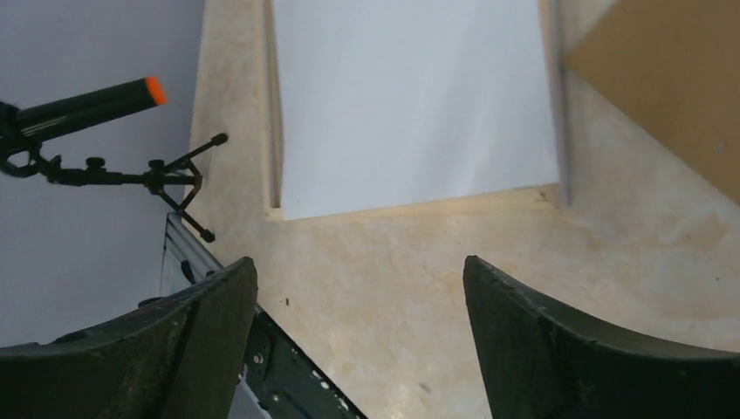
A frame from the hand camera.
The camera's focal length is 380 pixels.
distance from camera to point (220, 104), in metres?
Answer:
0.565 metres
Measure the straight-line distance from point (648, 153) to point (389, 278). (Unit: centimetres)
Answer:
21.7 centimetres
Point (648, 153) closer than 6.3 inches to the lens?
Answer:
nope
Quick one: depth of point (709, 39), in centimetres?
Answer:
18.8 centimetres
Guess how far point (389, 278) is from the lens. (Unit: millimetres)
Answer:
347 millimetres
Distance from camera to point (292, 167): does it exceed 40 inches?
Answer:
nope
